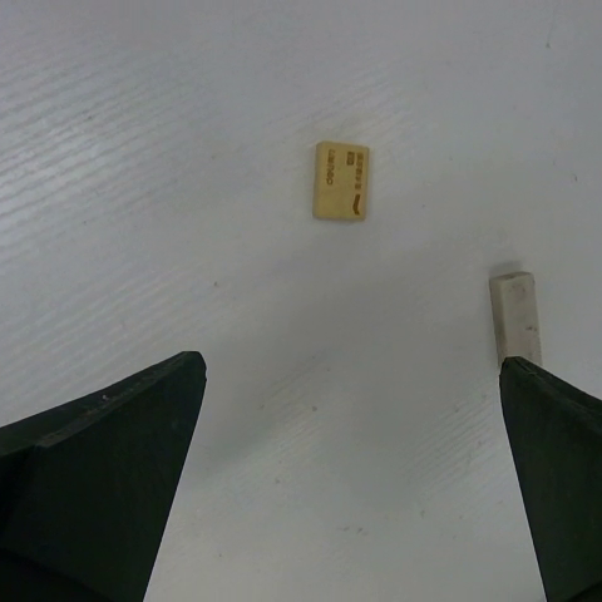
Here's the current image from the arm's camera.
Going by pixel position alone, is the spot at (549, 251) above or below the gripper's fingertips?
Above
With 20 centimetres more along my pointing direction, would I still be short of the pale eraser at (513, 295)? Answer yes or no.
No
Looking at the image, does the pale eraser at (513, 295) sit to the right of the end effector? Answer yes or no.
Yes
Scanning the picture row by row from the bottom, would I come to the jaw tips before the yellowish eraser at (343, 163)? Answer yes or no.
Yes
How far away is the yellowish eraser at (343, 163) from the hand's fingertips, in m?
0.100 metres
